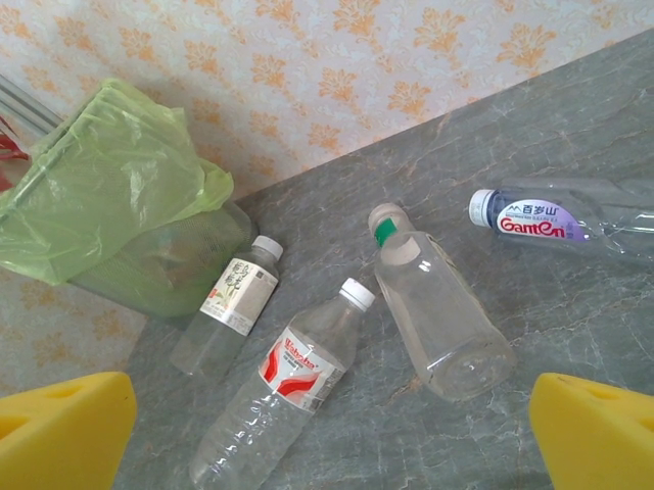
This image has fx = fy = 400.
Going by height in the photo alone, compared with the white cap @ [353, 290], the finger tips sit lower.
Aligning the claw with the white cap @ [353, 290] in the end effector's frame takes 0.8 inches to the right and 5.1 inches down.
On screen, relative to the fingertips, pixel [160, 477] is lower.
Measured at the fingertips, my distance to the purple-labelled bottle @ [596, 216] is 9.8 inches.
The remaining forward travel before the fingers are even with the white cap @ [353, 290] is 9.6 inches.
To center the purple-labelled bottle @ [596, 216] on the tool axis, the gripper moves 6.9 inches to the right and 1.1 inches down.
